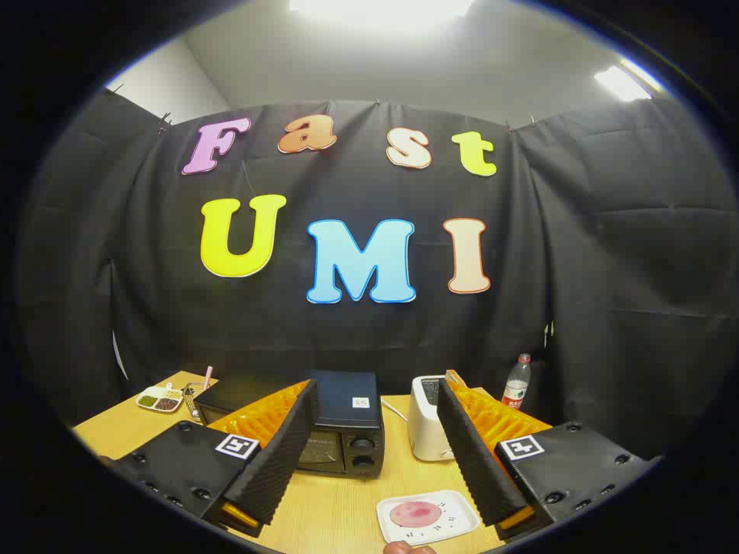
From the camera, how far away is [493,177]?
82.1 centimetres

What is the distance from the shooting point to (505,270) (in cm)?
78.3

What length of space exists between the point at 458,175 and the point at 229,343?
3.447 ft

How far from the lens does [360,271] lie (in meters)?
0.760

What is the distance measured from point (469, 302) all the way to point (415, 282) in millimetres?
209

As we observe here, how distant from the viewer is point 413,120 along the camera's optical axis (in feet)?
2.672

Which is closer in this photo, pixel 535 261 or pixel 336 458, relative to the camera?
pixel 336 458

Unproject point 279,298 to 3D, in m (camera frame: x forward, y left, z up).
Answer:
(0.724, 0.278, -0.076)

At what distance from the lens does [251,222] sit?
28.33 inches

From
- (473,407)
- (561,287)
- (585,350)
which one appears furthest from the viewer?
(561,287)

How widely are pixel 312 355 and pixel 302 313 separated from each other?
0.156 m

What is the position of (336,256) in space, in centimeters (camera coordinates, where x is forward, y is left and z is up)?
(75.5, 10.1, 7.2)

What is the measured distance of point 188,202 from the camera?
2.239 ft

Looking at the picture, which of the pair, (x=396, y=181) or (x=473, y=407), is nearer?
(x=473, y=407)

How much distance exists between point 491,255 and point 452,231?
17.5cm

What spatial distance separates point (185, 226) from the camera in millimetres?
678

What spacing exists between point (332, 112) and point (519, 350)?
1.275 m

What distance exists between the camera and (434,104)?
0.835 m

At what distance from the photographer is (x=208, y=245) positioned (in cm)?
68.8

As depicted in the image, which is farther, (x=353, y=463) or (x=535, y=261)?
(x=535, y=261)

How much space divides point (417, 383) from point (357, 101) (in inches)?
46.12

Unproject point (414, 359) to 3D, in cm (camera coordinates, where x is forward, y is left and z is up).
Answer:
(76.3, -14.5, -31.1)

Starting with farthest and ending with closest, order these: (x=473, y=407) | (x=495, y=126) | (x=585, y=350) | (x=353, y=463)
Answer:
(x=495, y=126) > (x=585, y=350) > (x=353, y=463) > (x=473, y=407)
